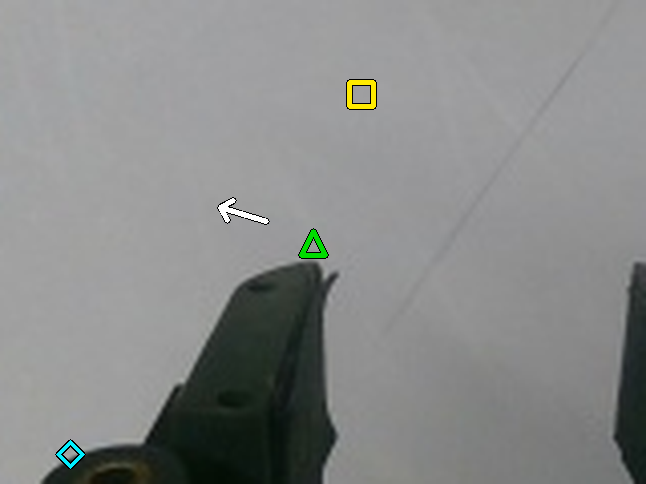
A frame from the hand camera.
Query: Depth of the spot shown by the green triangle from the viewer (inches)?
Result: 7.4
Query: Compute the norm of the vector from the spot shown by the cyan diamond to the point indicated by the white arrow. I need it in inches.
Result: 2.4
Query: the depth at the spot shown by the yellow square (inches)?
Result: 8.2
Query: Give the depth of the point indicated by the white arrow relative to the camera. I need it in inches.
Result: 7.9
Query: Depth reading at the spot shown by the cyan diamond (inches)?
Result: 6.9
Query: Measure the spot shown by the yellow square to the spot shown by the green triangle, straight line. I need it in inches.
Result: 1.6
